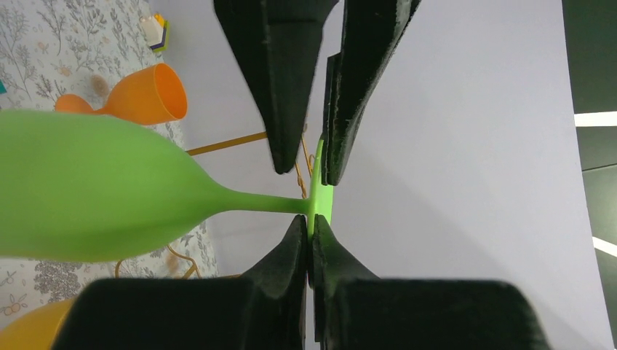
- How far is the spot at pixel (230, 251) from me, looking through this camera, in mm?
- Approximately 848mm
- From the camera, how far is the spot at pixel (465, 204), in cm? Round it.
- Approximately 78cm
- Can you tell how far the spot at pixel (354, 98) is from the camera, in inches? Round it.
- Approximately 5in
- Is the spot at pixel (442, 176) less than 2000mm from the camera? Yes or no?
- Yes
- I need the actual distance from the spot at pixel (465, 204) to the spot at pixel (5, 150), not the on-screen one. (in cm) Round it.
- Approximately 83cm
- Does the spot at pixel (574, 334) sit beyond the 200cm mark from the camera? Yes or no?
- No
